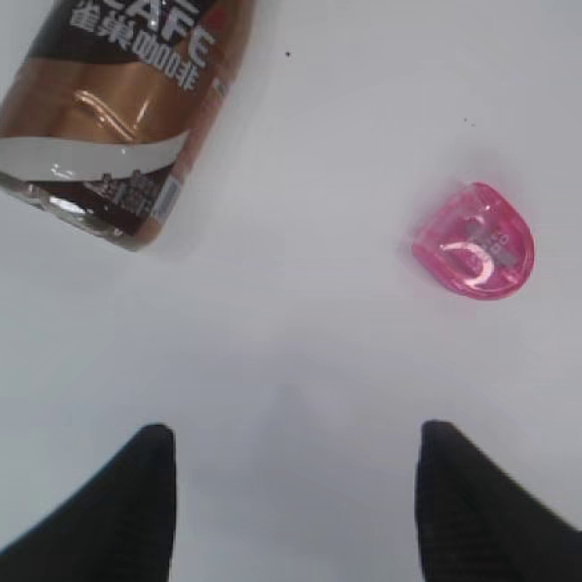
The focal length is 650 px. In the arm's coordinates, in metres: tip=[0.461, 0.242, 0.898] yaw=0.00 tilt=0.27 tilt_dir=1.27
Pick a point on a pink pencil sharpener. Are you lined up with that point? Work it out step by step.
Pink pencil sharpener: pixel (473, 243)
Spot straight below the gripper: (265, 342)
Offset right in the image ~ 0.076 m
Offset up in the image ~ 0.039 m
Image right, in the arm's axes = (cos(yaw), sin(yaw)) = (cos(0.00), sin(0.00)) = (1.000, 0.000)
Image up, in the arm's axes = (-sin(yaw), cos(yaw)) = (0.000, 1.000)
Move = offset right * image right + offset up * image up = 0.076 * (1.000, 0.000) + 0.039 * (0.000, 1.000) = (0.076, 0.039) m
Goal = tip + move = (0.461, 0.242) + (0.076, 0.039) = (0.537, 0.281) m
Distance to move = sqrt(0.076**2 + 0.039**2) = 0.085 m
Lined up (within 0.02 m)? 0.085 >= 0.02, so no
